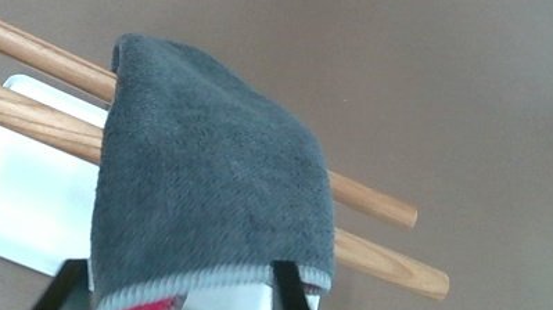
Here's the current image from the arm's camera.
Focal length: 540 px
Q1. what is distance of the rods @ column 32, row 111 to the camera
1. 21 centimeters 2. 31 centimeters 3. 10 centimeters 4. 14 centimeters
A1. 1. 21 centimeters

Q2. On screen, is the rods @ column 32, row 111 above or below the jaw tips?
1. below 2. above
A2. 2. above

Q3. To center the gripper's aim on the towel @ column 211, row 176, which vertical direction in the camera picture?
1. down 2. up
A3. 2. up

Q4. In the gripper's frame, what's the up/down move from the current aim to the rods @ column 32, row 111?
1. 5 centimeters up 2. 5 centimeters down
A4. 1. 5 centimeters up

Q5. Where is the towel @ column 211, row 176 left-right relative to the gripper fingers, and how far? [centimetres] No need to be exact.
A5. 1 centimeter right

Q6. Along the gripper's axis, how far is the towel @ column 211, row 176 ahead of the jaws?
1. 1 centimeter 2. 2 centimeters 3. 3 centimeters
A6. 3. 3 centimeters

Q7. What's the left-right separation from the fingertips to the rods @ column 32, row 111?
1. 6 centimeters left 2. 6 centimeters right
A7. 1. 6 centimeters left

